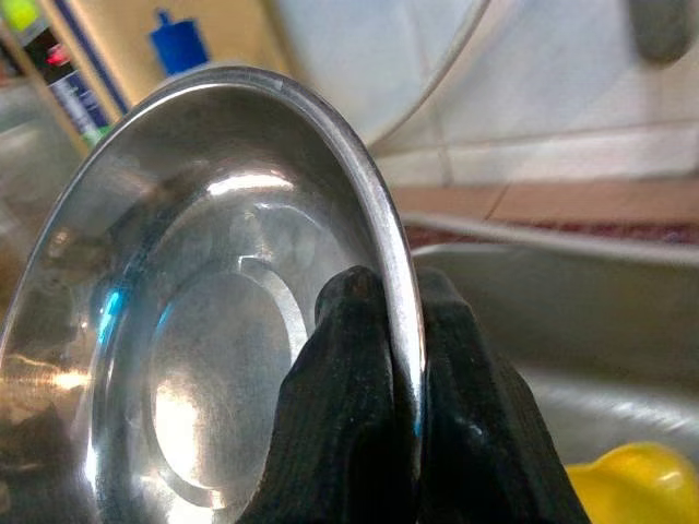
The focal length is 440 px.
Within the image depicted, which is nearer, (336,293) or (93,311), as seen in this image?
(336,293)

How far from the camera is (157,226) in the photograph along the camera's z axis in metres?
0.171

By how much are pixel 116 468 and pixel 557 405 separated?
0.321 metres

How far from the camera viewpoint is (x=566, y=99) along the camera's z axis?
0.316 m

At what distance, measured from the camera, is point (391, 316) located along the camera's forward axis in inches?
2.75

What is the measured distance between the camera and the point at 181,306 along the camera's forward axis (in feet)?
0.535

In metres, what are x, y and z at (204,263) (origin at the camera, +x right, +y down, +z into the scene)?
(-0.052, 0.003, 0.159)

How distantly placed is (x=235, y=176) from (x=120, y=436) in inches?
4.22

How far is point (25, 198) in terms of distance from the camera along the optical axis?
34.2 cm

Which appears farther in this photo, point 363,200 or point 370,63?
point 370,63

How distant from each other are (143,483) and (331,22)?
1.204 ft

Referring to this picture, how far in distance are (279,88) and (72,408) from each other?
150 mm

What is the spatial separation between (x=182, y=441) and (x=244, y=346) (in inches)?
1.64

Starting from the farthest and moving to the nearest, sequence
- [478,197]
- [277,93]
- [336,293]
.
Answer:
1. [478,197]
2. [277,93]
3. [336,293]

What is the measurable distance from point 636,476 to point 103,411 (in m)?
0.270

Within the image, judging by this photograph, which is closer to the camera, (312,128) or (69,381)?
(312,128)

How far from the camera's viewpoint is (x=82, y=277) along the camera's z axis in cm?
17.2

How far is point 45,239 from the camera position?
16.2 cm

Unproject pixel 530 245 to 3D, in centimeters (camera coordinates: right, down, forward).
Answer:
(12.5, -0.8, 30.3)

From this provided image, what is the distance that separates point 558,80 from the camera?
31.2cm

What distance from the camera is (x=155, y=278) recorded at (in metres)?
0.173

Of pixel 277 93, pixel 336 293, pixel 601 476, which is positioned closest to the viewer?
pixel 336 293

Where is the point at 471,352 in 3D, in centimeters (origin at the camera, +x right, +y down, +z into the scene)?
(1.8, 1.4, 6.5)
